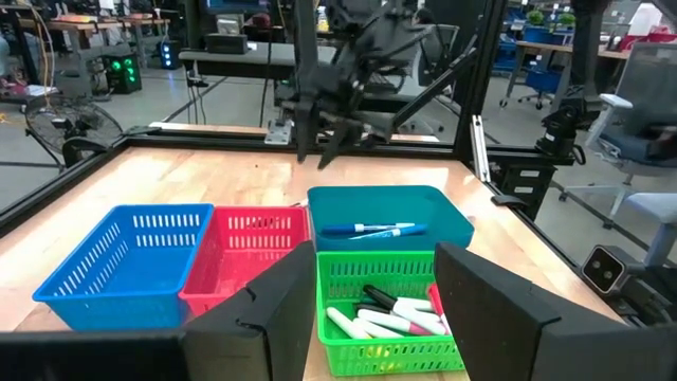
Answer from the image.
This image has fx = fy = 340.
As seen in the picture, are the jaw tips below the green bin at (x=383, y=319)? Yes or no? No.
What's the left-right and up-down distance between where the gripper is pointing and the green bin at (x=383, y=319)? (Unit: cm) Translate 2.9 cm right and 16.3 cm down.
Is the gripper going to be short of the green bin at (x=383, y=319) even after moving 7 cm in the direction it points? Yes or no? Yes.
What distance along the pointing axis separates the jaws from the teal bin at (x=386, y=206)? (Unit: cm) 34.1 cm along the approach axis.
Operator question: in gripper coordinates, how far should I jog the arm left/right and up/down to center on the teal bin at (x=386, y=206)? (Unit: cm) It's 5.1 cm right and 12.2 cm down in the gripper's frame.
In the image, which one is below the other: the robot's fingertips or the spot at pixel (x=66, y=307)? The spot at pixel (x=66, y=307) appears below the robot's fingertips in the image.
